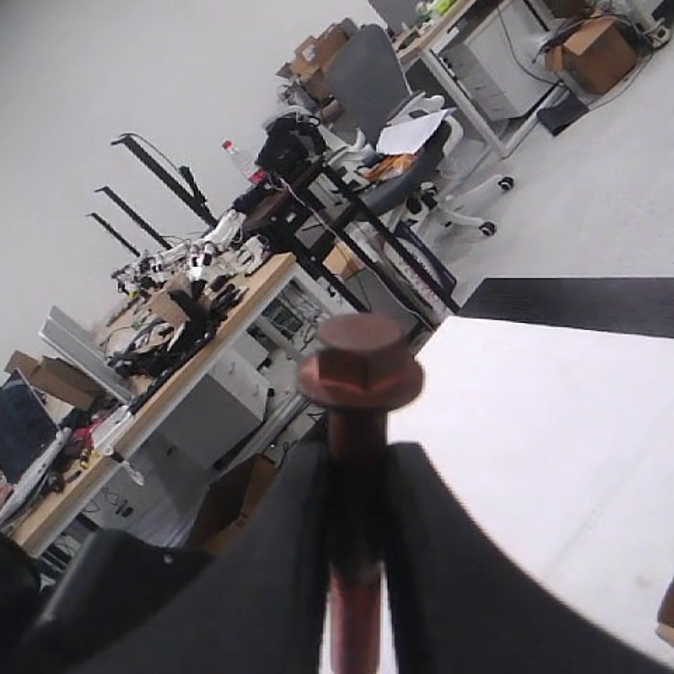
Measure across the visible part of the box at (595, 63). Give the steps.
Real size ≈ 32.4 cm
Opposite edges: (574, 34), (613, 86)
Apparent size = √((613 − 574)² + (86 − 34)²) = 65 px
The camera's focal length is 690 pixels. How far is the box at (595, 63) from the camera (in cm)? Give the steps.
Distance = focal length × real size ÷ apparent size = 690 × 32.4 ÷ 65 = 343.9 cm
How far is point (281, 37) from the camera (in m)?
4.97
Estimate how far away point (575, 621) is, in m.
0.07
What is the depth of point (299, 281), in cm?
198.1
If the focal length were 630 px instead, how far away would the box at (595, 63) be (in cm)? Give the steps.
Distance = focal length × real size ÷ apparent size = 630 × 32.4 ÷ 65 = 314.0 cm
